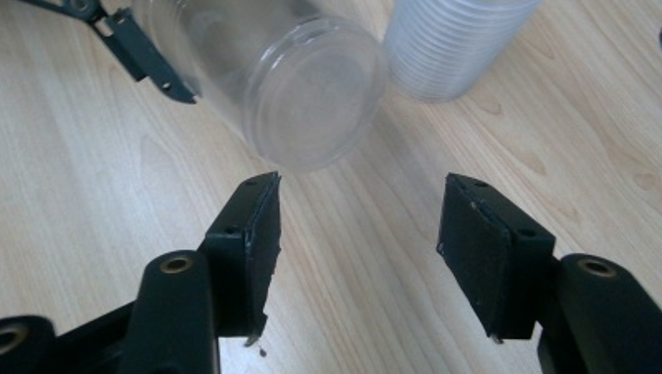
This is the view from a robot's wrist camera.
Prompt: Measure the straight-line distance from the point at (292,354) to the point at (326,343).
(A) 91 mm
(B) 44 mm
(C) 191 mm
(D) 21 mm
Response: D

Prompt: Measure the straight-line distance from the point at (497,100) to the point at (189,189).
(A) 312 mm
(B) 443 mm
(C) 630 mm
(D) 220 mm
Response: D

Prompt: Measure the straight-line distance from the point at (484,174) to the point at (154,239).
(A) 216 mm
(B) 135 mm
Response: A

Prompt: The point at (189,189) — depth?
(A) 388 mm
(B) 228 mm
Response: B

Prompt: Find the depth of the point at (497,100).
(A) 172 mm
(B) 256 mm
Response: B

Prompt: Under 400 mm from the camera, the point at (22,262)?
(A) No
(B) Yes
Response: B

Prompt: Which is at less depth: the point at (326,343) or the point at (484,174)?
(A) the point at (326,343)
(B) the point at (484,174)
Response: A

